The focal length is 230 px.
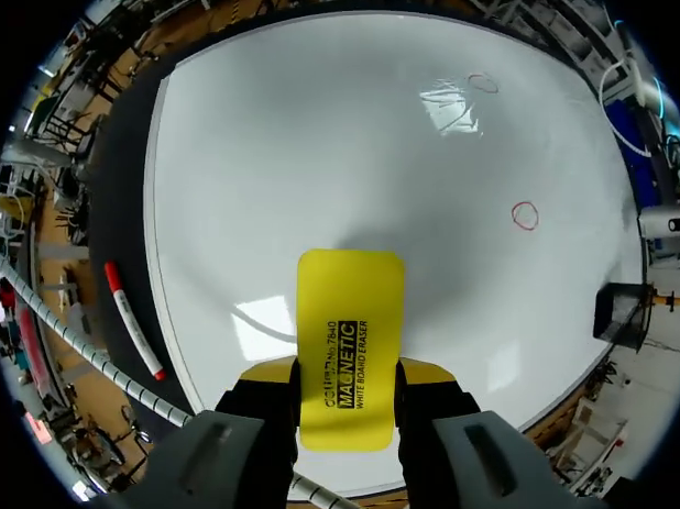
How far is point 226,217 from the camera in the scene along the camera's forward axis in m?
0.168

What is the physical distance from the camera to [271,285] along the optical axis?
0.166 meters

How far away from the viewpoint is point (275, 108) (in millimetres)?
171

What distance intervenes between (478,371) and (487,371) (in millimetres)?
13

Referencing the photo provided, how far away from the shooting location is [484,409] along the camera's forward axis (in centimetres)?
16.2

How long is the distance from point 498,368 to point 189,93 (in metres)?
0.434

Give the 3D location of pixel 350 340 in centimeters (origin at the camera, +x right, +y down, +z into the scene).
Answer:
(0.4, 3.5, 9.0)

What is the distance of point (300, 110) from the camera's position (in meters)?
0.171

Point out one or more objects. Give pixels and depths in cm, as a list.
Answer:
- eraser [350, 322]: 9.1 cm

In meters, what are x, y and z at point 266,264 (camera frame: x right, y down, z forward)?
(-0.054, 0.007, 0.167)

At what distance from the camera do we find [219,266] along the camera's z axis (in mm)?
167

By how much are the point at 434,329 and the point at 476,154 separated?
6.26 inches

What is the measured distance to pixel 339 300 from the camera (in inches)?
3.66

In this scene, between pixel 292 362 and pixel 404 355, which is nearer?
pixel 292 362

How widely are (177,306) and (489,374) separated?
29.2cm

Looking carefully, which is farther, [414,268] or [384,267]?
[414,268]

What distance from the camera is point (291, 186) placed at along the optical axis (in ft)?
0.553
